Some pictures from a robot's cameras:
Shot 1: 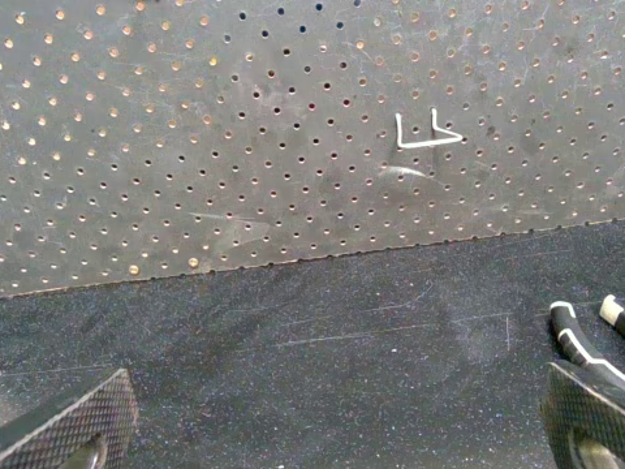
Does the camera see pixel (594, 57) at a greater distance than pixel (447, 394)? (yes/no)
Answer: yes
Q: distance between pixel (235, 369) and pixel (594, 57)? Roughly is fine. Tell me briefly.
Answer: Going straight from pixel (235, 369) to pixel (594, 57) covers 34 centimeters.
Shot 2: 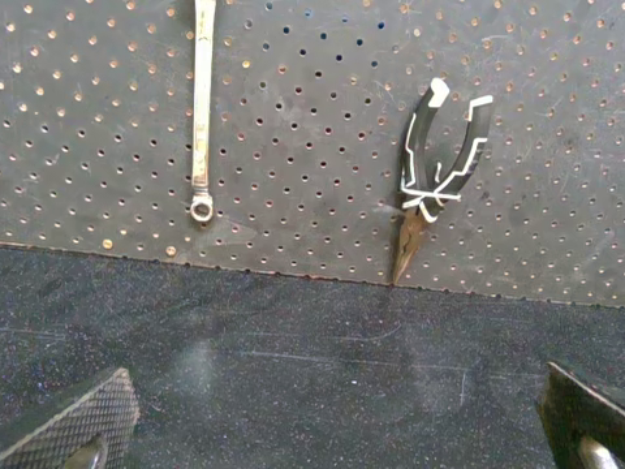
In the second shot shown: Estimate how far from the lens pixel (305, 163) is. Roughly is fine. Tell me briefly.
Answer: The distance from the camera to pixel (305, 163) is 33 centimeters.
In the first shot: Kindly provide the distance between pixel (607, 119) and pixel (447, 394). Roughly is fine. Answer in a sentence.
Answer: The vector from pixel (607, 119) to pixel (447, 394) has a length of 25 centimeters.
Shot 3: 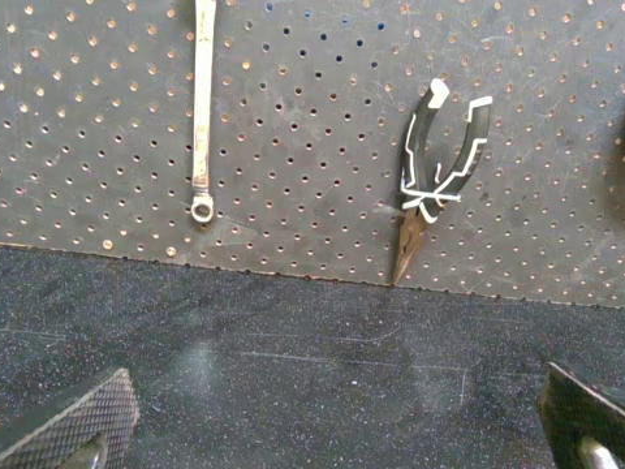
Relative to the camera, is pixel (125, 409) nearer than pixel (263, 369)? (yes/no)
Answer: yes
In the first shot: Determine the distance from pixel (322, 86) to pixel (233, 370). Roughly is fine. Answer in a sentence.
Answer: Taking depth into account, pixel (322, 86) and pixel (233, 370) are 21 centimeters apart.
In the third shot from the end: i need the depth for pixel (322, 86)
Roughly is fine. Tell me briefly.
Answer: The camera's distance to pixel (322, 86) comes out to 31 centimeters.
